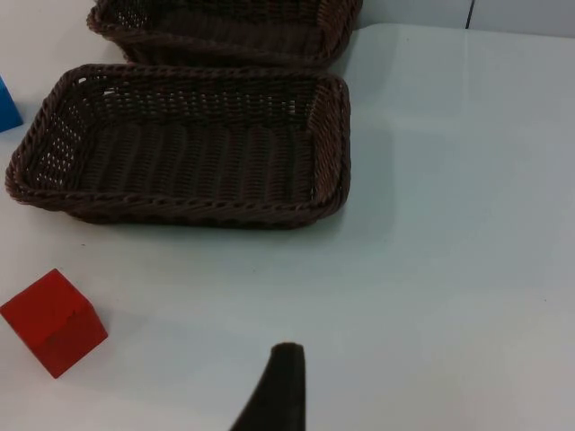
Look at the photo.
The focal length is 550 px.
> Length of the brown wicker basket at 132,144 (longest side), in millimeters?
About 293 mm, I think.
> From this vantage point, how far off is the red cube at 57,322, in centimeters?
The camera is 39.4 cm from the red cube at 57,322.
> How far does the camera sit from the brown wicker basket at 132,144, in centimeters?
Looks like 56.6 cm.
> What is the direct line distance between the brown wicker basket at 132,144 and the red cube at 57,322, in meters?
I'd say 0.231 m.
